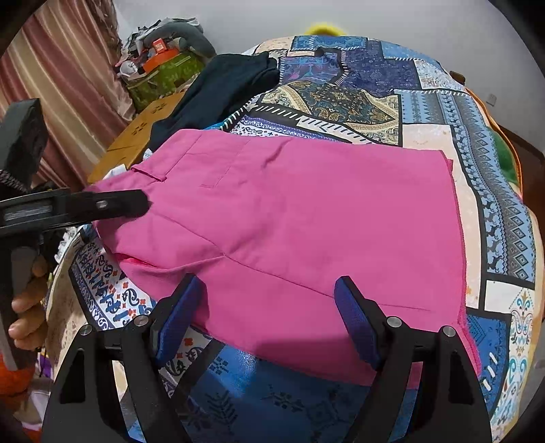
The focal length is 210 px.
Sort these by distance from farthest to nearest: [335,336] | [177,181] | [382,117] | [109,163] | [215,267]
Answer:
1. [109,163]
2. [382,117]
3. [177,181]
4. [215,267]
5. [335,336]

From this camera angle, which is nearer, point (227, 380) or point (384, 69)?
point (227, 380)

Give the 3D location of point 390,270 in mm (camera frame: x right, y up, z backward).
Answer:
(73, -26, -107)

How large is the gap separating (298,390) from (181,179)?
18.8cm

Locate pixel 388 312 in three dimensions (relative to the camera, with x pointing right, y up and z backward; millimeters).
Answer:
(65, -46, -91)

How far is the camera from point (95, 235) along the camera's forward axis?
15.0 cm

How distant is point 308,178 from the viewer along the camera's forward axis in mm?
166

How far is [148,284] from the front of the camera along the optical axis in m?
0.11

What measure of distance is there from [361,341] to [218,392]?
0.07 metres

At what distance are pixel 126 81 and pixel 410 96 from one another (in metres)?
1.99

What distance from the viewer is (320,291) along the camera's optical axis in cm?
10.8

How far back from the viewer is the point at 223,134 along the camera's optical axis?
0.758 feet

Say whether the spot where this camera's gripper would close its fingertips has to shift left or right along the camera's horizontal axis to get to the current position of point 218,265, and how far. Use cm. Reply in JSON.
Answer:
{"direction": "left", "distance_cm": 2.9}

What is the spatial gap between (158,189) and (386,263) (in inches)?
7.51

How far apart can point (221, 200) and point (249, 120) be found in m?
0.20

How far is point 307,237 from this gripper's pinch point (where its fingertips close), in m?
0.04

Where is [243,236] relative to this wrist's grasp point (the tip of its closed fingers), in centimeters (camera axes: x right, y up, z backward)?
(-1.6, 3.0, -0.3)

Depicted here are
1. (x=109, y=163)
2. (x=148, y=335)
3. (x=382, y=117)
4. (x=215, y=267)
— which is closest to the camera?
(x=148, y=335)

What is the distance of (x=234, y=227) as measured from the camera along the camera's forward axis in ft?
0.45

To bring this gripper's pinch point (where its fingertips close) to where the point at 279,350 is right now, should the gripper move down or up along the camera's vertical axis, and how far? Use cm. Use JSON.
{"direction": "down", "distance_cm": 2.4}

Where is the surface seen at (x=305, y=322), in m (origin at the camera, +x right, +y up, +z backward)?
(0.019, -0.048, -0.097)

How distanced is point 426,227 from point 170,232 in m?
0.18

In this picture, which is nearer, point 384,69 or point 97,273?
point 97,273

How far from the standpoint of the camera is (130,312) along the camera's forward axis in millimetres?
99

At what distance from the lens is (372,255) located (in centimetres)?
11.6

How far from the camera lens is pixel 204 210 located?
150mm

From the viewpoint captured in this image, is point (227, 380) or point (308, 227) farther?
point (308, 227)
